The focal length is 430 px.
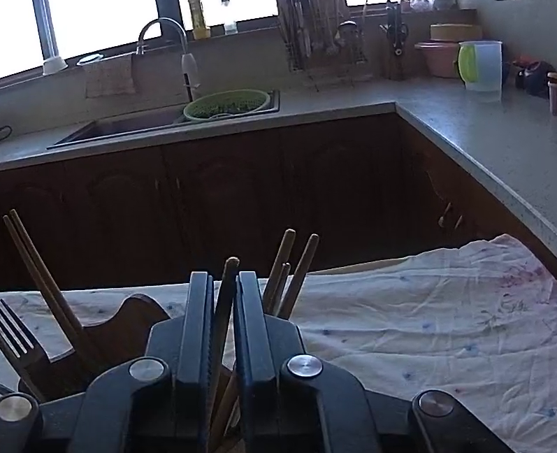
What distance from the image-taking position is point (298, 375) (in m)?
0.08

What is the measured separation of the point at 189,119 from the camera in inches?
53.74

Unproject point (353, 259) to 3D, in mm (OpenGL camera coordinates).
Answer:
(247, -111, -1404)

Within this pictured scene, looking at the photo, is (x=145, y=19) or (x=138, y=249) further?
(x=145, y=19)

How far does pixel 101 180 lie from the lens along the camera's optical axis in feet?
4.25

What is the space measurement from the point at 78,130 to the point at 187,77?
1.569 ft

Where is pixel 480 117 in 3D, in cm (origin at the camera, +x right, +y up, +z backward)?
(48.3, 24.0, -91.4)

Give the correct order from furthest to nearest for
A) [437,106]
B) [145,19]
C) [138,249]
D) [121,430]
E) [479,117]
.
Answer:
[145,19], [138,249], [437,106], [479,117], [121,430]

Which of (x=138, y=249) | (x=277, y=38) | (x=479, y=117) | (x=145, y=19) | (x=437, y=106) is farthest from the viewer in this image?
(x=145, y=19)

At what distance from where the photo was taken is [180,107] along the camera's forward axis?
162.8 centimetres

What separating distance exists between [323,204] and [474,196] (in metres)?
0.64

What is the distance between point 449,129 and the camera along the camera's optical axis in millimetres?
858

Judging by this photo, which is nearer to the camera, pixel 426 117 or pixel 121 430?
pixel 121 430

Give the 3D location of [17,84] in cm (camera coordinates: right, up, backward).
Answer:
(-123.8, 66.0, -169.6)

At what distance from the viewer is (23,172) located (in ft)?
4.21

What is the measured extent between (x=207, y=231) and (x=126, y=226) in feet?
0.90

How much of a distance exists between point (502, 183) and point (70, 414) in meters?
0.65

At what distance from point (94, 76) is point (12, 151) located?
50.0 cm

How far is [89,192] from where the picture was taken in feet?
4.31

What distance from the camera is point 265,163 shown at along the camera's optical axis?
1.27 m

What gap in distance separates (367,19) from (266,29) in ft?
1.38

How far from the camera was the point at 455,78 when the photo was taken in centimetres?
140.5

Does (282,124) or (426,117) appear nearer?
(426,117)
